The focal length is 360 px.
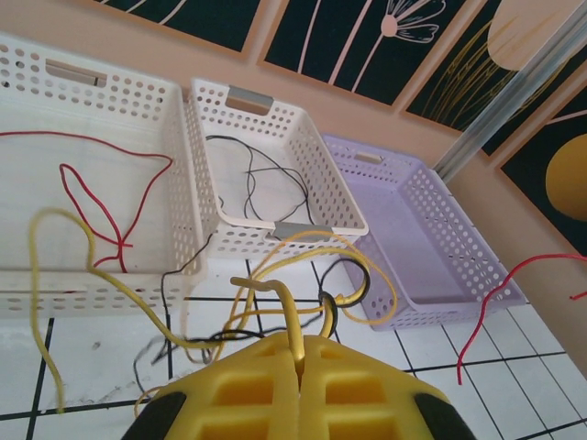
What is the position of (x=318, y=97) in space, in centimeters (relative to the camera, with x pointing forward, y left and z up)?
(72.0, -5.4, 24.7)

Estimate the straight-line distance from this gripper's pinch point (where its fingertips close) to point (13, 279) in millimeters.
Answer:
250

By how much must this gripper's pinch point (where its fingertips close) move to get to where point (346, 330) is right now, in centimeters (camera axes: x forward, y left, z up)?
(36.1, -6.7, -10.2)

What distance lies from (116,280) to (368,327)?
0.32 m

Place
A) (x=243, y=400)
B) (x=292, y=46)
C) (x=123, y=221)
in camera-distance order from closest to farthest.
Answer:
(x=243, y=400)
(x=123, y=221)
(x=292, y=46)

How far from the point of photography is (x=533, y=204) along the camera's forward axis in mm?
787

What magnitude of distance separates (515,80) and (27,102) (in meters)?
0.93

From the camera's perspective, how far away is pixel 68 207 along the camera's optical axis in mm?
393

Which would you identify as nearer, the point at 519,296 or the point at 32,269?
the point at 32,269

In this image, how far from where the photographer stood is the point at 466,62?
74.9 cm

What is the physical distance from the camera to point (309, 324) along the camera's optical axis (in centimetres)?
43.8

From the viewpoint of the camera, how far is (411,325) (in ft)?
1.60

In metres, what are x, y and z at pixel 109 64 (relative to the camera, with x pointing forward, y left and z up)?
(0.470, 0.238, 0.206)

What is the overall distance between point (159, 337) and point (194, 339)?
35mm

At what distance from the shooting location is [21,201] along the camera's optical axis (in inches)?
14.70

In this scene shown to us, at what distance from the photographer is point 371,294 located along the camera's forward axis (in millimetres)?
478

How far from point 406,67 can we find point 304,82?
0.21 m

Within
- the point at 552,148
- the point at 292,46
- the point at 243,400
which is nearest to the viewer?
the point at 243,400

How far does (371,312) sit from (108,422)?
0.32 meters

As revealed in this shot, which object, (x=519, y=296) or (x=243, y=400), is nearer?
(x=243, y=400)

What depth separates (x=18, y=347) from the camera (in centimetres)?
29.0

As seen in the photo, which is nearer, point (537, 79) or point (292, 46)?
point (292, 46)

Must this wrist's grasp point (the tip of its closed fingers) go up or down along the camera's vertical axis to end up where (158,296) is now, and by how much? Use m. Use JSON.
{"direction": "down", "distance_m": 0.034}

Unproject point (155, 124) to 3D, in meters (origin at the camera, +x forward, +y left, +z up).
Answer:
(0.536, 0.202, 0.145)

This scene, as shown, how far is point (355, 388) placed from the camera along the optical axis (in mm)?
73

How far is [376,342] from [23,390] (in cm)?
36.7

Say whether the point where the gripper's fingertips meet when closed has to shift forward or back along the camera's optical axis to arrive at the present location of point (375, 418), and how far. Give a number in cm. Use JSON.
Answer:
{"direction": "back", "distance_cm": 3.5}
